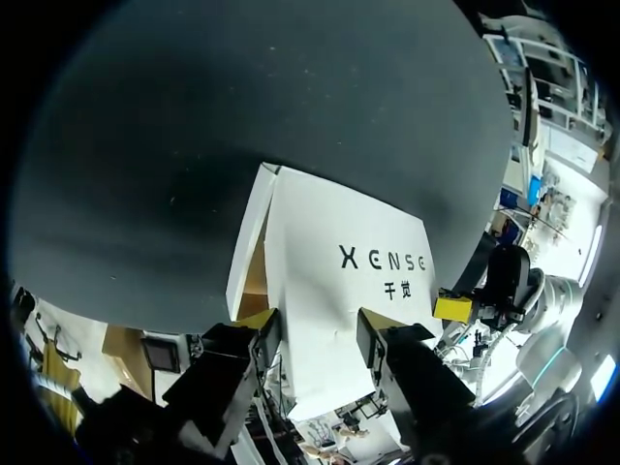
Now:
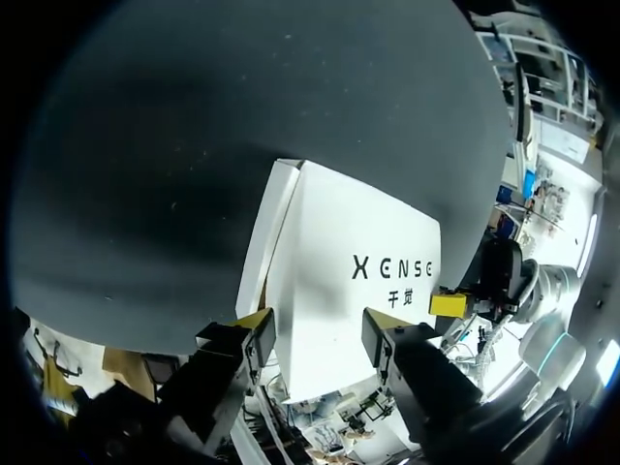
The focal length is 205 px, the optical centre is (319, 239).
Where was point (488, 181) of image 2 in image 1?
[487, 183]
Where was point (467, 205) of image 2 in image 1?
[463, 207]
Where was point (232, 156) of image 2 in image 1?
[224, 158]
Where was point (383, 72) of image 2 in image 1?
[370, 76]
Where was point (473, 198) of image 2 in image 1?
[470, 200]
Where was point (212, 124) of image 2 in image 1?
[207, 131]
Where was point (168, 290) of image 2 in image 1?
[167, 272]
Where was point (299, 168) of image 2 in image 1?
[277, 173]
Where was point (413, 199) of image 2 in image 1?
[400, 198]
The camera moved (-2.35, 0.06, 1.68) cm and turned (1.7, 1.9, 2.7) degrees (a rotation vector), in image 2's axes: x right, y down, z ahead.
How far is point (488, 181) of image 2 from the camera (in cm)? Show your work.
Match in image 1: (487, 183)
Lens distortion: too large to triangulate
Depth ≈ 37.6 cm
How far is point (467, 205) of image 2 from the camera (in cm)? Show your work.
Match in image 1: (463, 207)
Lens distortion: too large to triangulate
Depth ≈ 34.0 cm
